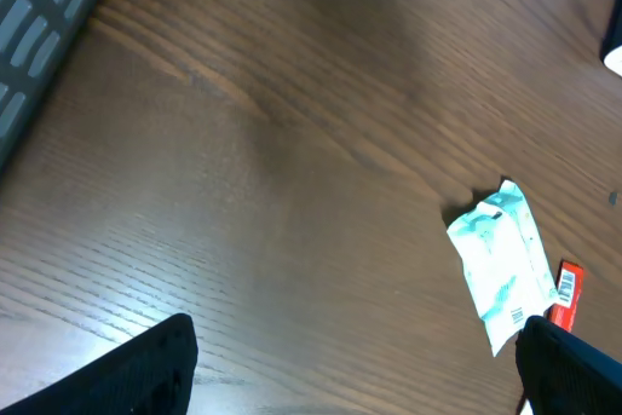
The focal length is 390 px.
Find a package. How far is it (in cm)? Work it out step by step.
Position in the image: (494, 234)
Edges: (467, 280), (544, 251)
Apparent size = sqrt((544 - 467)^2 + (280 - 251)^2) = 82 px
Real size ≈ 7.3 cm
Distance from the camera = focal length * real size / apparent size = 390 * 7.3 / 82 = 34.7 cm
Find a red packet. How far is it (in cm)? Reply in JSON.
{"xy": [572, 274], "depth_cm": 37.7}
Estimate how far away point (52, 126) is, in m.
0.250
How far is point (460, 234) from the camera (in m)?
0.314
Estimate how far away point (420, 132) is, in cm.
32.9
